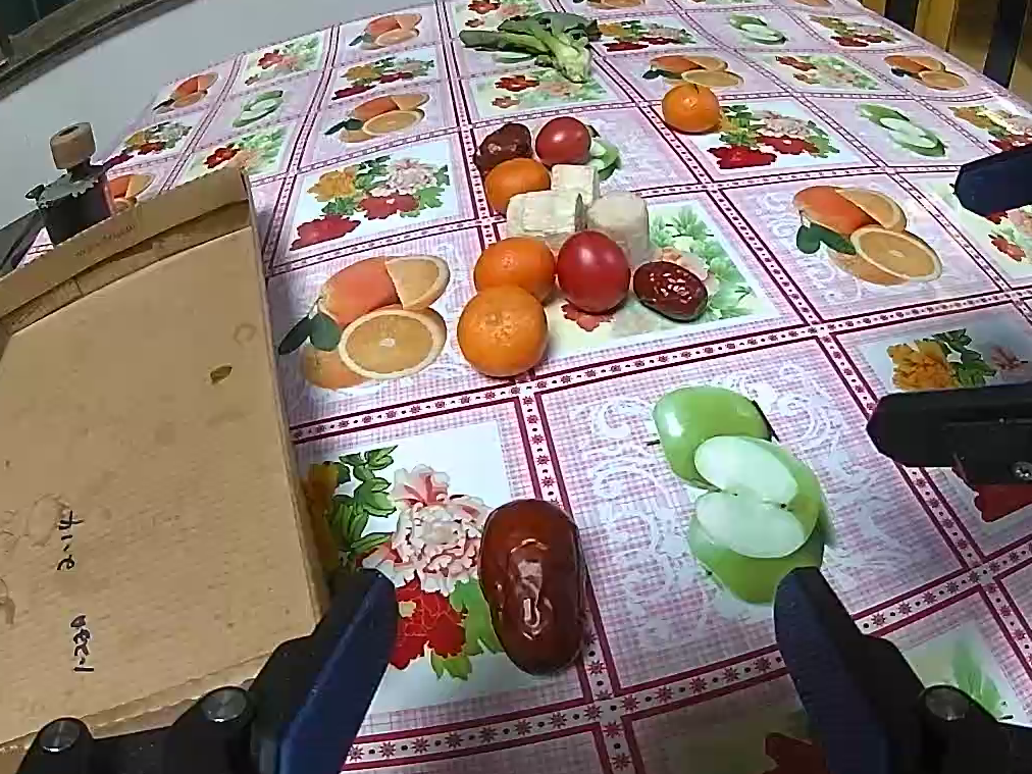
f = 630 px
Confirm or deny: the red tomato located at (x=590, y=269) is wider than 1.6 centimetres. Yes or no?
yes
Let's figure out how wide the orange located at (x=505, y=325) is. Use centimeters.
3.3 centimetres
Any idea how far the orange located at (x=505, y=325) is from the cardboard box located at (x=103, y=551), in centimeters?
17.8 centimetres
